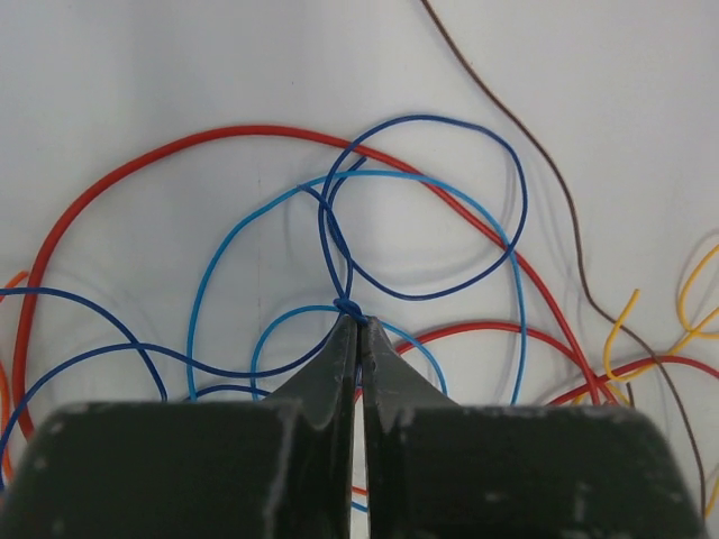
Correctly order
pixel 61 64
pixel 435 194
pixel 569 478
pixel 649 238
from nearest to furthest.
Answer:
pixel 569 478 < pixel 61 64 < pixel 435 194 < pixel 649 238

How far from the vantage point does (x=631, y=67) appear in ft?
0.580

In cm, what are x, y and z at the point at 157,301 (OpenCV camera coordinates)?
(-6.8, 0.9, 14.4)

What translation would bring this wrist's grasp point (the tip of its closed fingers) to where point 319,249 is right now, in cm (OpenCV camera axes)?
(-1.4, -2.6, 0.6)

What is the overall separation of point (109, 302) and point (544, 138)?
168 mm

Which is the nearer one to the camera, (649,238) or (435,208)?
(435,208)

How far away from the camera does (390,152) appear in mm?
156

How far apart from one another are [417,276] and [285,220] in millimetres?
54

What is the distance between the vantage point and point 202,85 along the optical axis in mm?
136

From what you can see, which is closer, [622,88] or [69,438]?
[69,438]

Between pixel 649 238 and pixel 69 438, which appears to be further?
pixel 649 238

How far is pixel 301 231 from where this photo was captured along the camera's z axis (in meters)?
0.153

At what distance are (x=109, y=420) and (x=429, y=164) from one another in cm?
14.5

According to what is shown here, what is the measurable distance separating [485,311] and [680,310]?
0.105 metres

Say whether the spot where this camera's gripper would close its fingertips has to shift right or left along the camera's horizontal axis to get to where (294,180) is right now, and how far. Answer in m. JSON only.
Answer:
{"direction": "left", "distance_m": 0.021}

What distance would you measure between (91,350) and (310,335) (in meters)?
0.072

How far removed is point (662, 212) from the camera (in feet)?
0.637

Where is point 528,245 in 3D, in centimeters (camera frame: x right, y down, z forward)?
(6.7, -1.1, 17.8)

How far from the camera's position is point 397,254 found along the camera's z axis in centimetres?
16.4

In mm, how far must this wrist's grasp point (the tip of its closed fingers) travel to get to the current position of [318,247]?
31

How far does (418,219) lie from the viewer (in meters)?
0.164

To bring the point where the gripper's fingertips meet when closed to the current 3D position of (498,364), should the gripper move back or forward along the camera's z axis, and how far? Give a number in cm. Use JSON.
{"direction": "forward", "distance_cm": 3.5}

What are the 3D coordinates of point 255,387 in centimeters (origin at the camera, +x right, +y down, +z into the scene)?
(-3.9, 4.1, 15.8)

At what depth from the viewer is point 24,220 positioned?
0.130m

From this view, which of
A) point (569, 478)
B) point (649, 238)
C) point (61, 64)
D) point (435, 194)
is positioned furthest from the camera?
point (649, 238)

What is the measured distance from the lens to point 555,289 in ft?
0.611

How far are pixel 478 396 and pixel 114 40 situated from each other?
18.1 cm
